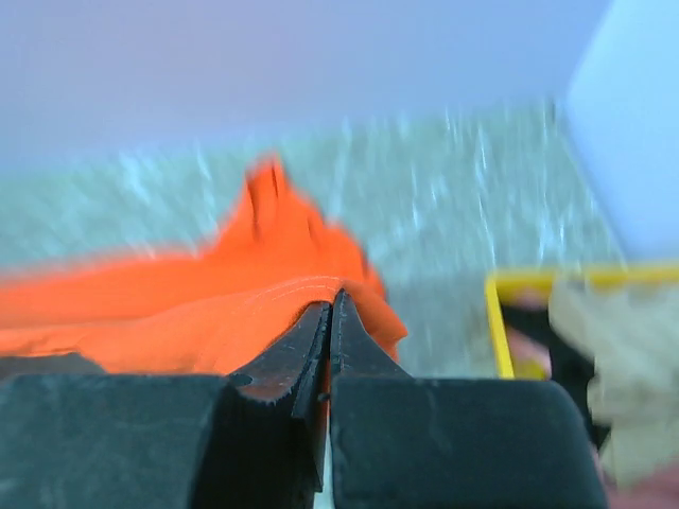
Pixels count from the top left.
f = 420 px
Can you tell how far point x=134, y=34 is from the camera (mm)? 502 millimetres.
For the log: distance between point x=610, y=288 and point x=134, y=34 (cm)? 62.4 centimetres.
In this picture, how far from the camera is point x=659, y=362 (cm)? 36.7 centimetres.
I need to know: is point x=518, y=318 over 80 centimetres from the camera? Nope.
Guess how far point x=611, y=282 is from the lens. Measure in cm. 46.2 centimetres.
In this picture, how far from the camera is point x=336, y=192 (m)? 0.622 metres.
